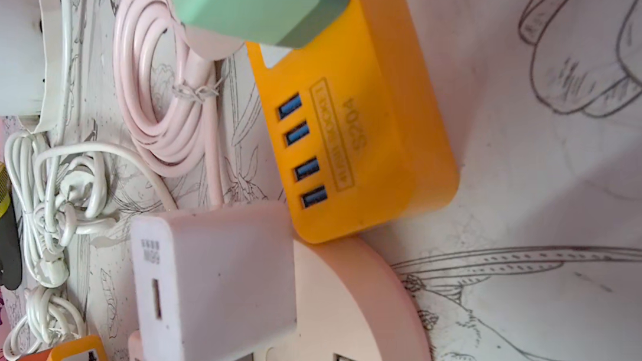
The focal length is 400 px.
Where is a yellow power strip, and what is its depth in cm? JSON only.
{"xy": [359, 139], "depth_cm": 12.3}
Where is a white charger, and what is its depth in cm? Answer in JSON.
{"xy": [213, 260], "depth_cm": 12.6}
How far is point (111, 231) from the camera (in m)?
0.359
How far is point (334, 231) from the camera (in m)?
0.135
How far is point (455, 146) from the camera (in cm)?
13.1
